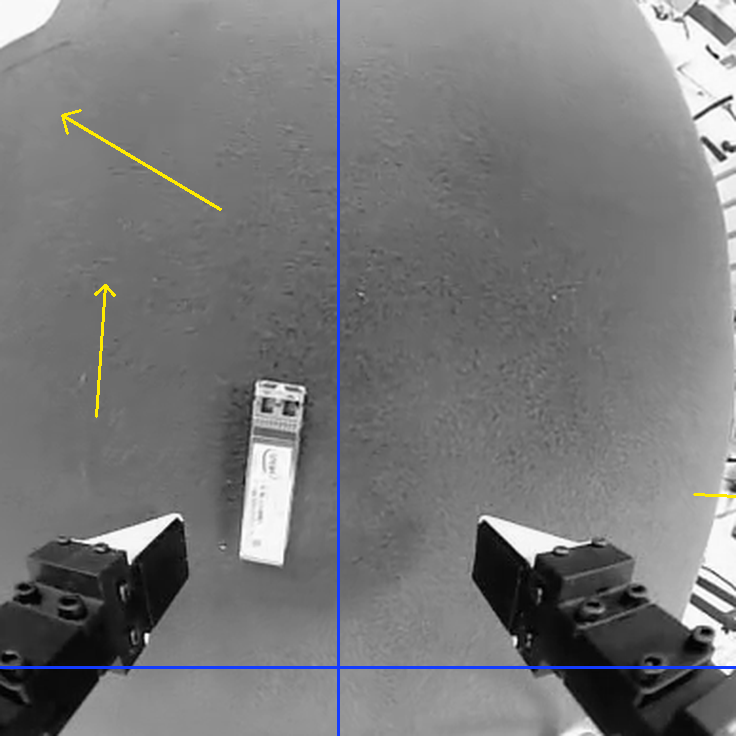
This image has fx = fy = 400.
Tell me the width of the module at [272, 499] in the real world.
Around 0.014 m.
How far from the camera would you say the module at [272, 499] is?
Around 0.113 m.
